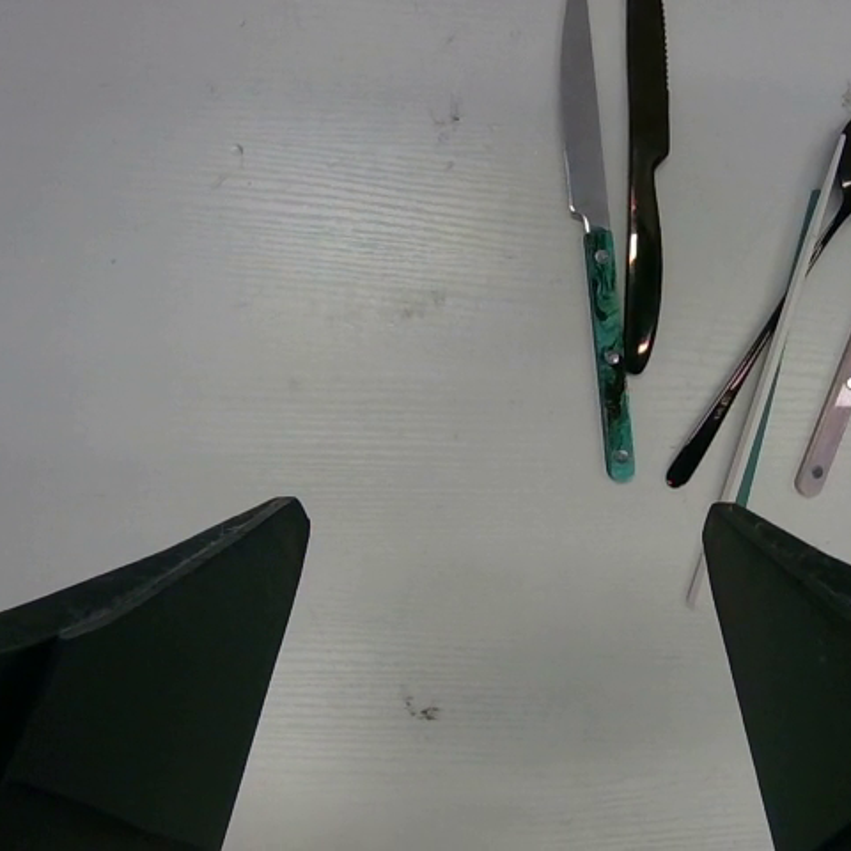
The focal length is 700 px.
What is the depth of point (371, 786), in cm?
31.9
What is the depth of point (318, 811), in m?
0.317
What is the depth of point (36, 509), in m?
0.297
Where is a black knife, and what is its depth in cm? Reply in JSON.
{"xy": [649, 128], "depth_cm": 31.5}
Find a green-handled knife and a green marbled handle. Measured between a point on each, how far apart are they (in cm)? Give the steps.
Green-handled knife: pixel (578, 75), depth ≈ 31.3 cm
Green marbled handle: pixel (598, 240), depth ≈ 31.3 cm
Offset in the image plane ≈ 7.6 cm
Depth offset = 31.3 − 31.3 = 0.0 cm
Distance = √(offset in the image plane² + depth offset²) = √(7.6² + 0.0²) = 7.6 cm
